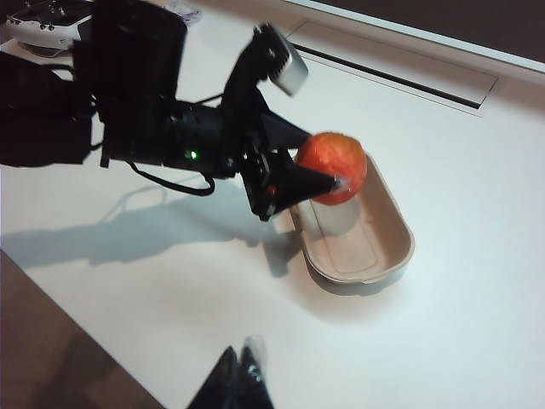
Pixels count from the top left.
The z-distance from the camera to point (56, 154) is 279 millimeters.
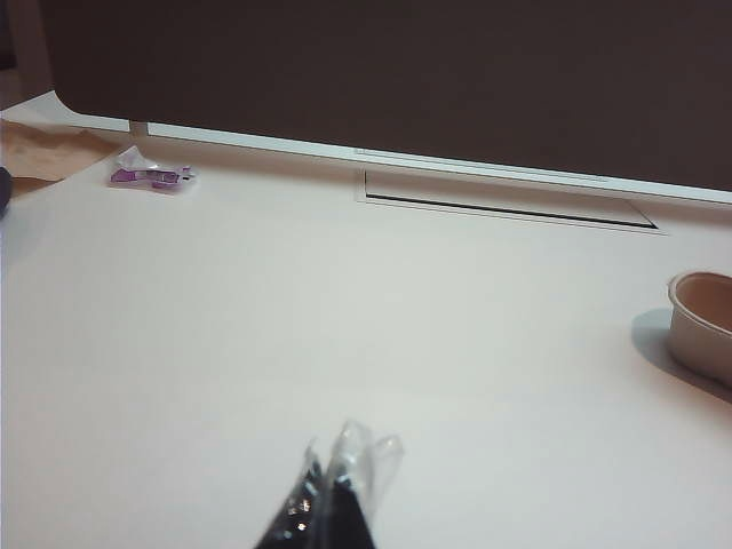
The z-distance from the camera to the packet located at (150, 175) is 576 millimeters.
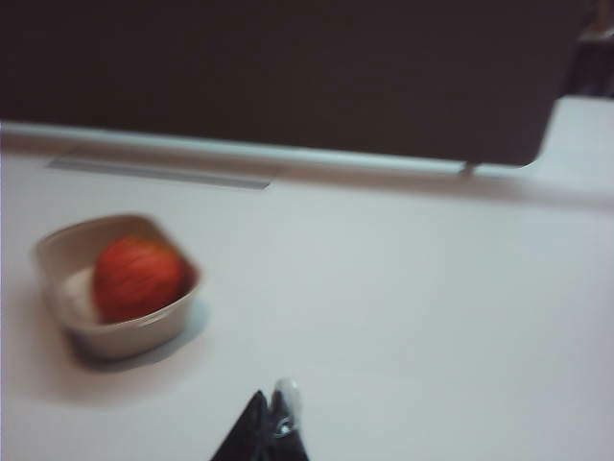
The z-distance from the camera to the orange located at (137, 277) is 360 millimeters.
